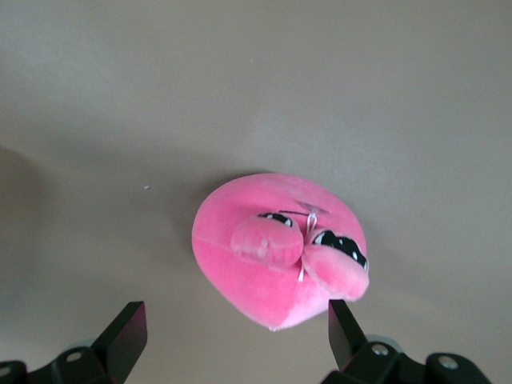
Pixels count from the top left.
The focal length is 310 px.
Q1. In image terms, is the pink toy at (278, 243) left of the end effector?
A1. nope

Q2. How far forward until the jaws are level with the pink toy at (278, 243)?
A2. 55 mm

Q3. The pink toy at (278, 243) - up or down from the gripper's centerline in the wrist image?
A3. up

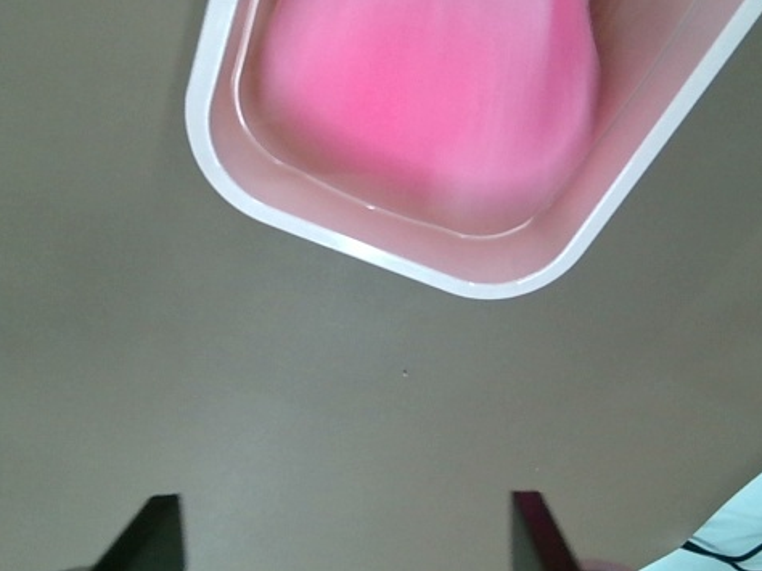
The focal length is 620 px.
Q4. In image terms, is the pink toy at (428, 55) left of the end effector?
A4. nope

Q5. How far forward until the jaws are level with the pink toy at (428, 55)?
A5. 193 mm

Q6. The pink toy at (428, 55) - up or down from the gripper's centerline in the wrist image?
A6. up

